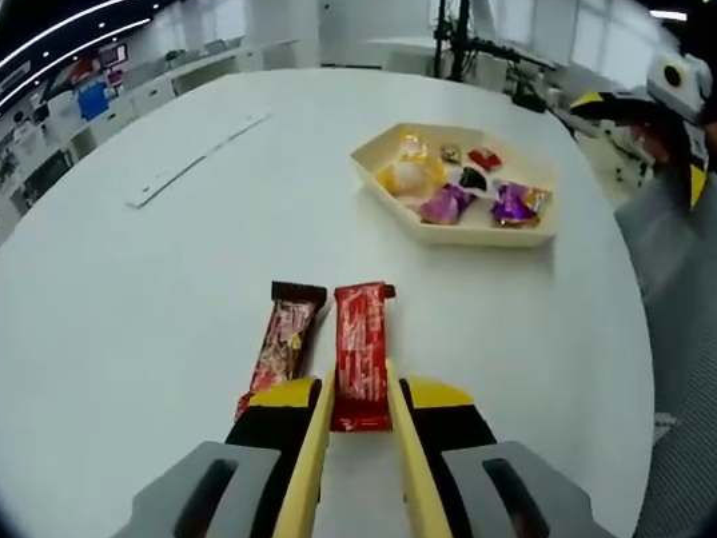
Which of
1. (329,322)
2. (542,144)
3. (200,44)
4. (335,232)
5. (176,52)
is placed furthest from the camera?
(200,44)

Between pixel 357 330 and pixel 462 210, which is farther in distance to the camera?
pixel 462 210

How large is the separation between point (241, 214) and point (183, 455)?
0.21m

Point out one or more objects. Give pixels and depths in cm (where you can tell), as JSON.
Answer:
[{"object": "white table", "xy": [108, 318]}, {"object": "tray", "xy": [435, 230], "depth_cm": 19.5}, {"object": "red snack bar", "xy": [361, 354], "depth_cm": 14.1}, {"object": "brown wrapper", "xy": [282, 341], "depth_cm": 15.5}]

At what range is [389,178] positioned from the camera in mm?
254

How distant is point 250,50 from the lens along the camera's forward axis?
2.15 metres

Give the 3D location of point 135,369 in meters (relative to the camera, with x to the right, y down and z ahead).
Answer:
(-0.163, 0.075, 0.149)

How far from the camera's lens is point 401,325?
0.18 m

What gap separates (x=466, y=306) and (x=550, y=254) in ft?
0.37

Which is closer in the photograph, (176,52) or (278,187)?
(278,187)

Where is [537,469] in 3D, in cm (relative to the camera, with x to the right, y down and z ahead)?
(4.5, 5.1, 4.7)

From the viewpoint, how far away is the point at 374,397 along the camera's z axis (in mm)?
124

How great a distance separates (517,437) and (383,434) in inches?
3.20

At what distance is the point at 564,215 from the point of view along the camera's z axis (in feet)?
0.83

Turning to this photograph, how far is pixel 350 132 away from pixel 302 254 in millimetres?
236

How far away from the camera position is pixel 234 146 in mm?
362

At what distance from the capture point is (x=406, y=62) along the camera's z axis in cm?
170.4

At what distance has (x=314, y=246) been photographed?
22.5 centimetres
